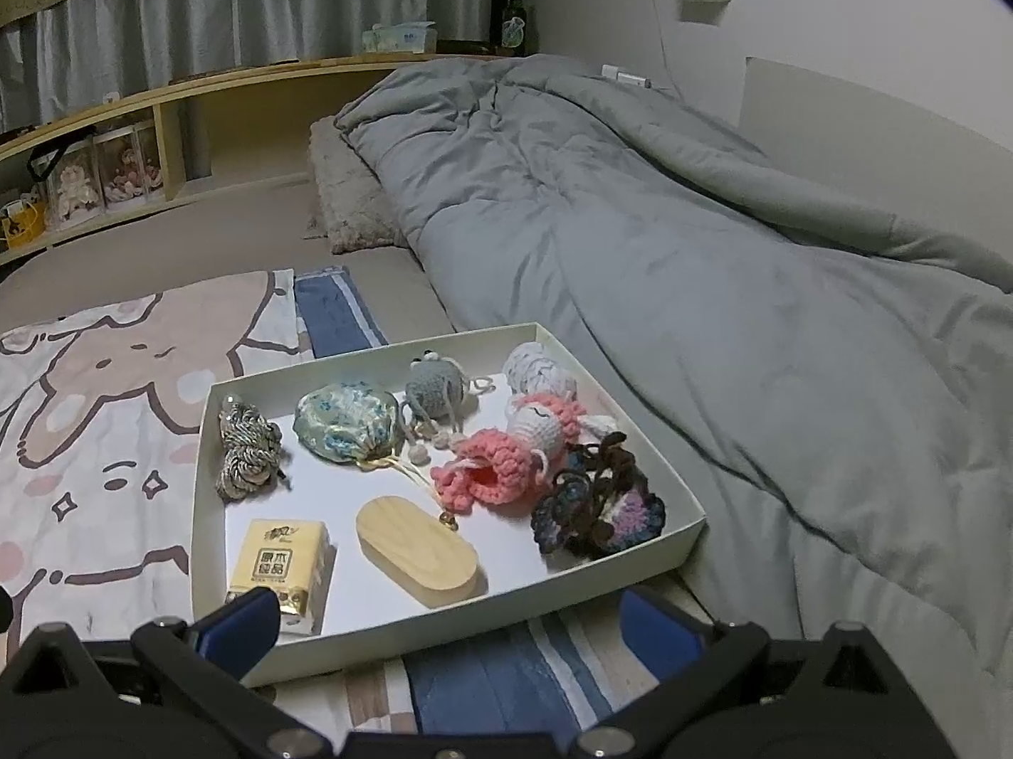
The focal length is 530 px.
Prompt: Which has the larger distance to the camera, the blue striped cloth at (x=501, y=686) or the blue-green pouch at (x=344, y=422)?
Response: The blue-green pouch

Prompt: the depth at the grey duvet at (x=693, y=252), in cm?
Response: 42.9 centimetres

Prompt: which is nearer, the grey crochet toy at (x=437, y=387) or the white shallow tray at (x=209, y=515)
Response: The white shallow tray

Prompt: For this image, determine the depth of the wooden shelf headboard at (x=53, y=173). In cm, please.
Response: 88.1 centimetres

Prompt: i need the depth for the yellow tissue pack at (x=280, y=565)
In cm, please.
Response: 31.6 centimetres

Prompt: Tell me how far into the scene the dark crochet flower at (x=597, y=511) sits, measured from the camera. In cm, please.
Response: 32.8 centimetres

